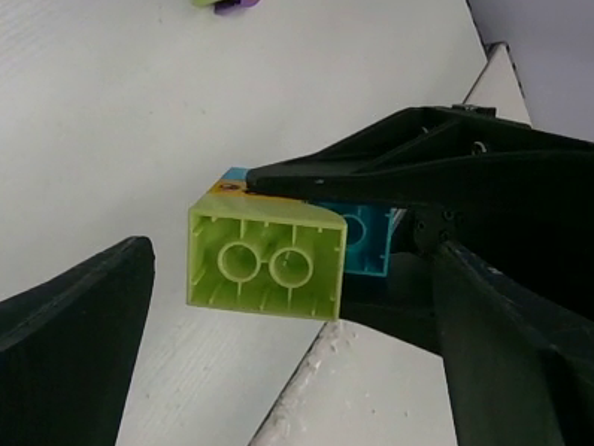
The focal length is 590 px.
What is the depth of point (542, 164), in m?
0.168
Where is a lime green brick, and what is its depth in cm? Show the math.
Location: (261, 254)
Opposite edges: (189, 248), (342, 263)
Apparent size = √((342 − 189)² + (263 − 248)²) = 154 px
Actual size ≈ 4.6 cm
Distance from the camera = focal length × actual size ÷ apparent size = 590 × 4.6 ÷ 154 = 17.6 cm
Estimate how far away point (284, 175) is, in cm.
19.3
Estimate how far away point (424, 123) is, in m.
0.226
